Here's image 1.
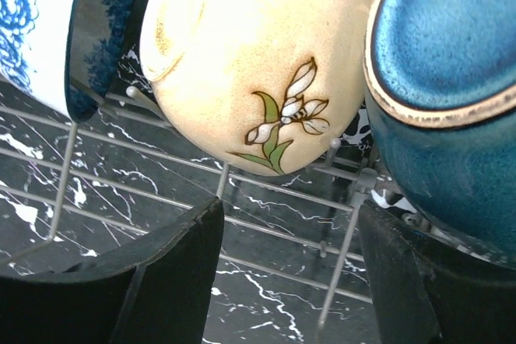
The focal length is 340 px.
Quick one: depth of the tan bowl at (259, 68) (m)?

Roughly 0.118m

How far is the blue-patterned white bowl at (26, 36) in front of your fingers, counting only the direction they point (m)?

Roughly 0.037m

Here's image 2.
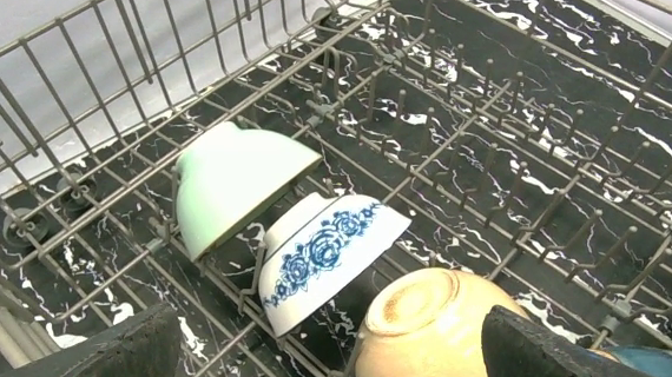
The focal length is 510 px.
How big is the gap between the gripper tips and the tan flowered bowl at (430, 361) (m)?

Roughly 0.132m

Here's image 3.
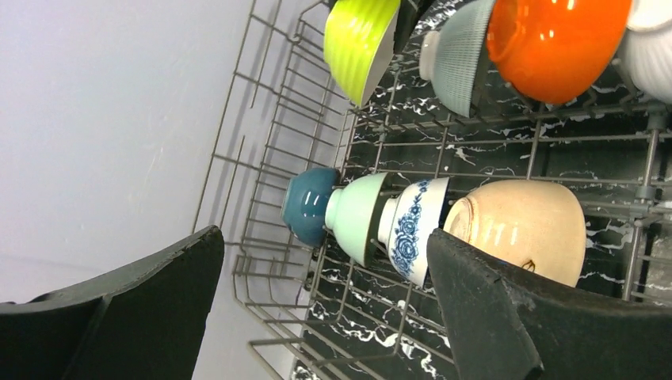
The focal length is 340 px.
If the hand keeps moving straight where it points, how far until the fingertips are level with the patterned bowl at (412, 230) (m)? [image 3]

Roughly 0.093m

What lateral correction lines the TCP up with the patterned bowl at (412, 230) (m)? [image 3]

Right 0.078m

